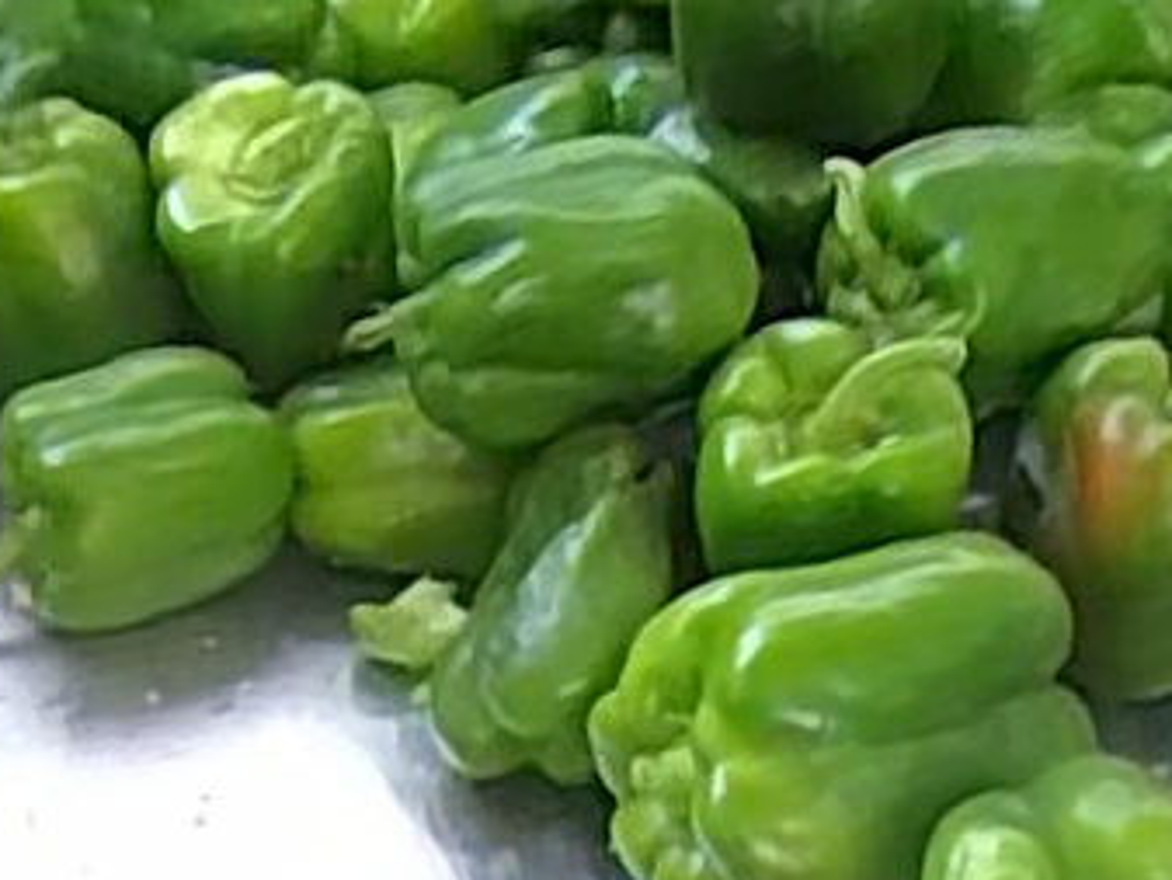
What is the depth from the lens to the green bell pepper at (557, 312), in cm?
65.9
